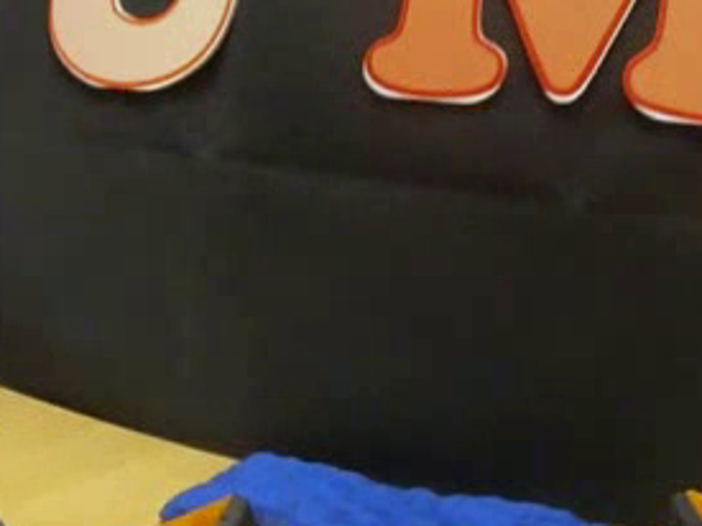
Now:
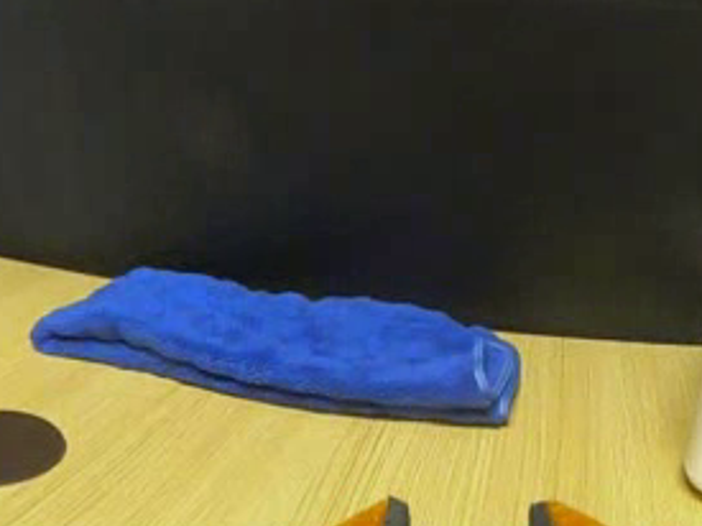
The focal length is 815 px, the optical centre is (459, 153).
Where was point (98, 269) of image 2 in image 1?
[217, 447]
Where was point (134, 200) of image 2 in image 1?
[254, 379]
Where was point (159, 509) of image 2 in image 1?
out of view
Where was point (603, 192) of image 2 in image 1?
out of view
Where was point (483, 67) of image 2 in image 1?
[632, 285]
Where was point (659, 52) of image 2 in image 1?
out of view
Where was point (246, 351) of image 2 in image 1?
out of view
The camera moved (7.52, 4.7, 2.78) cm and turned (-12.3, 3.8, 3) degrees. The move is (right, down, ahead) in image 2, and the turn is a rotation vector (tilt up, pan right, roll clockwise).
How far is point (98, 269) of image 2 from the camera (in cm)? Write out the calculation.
Match in image 1: (217, 447)
Lens distortion: too large to triangulate
Depth by eye: about 71.9 cm
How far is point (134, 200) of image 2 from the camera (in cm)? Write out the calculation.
Match in image 1: (254, 379)
Lens distortion: too large to triangulate
Depth by eye: about 69.4 cm
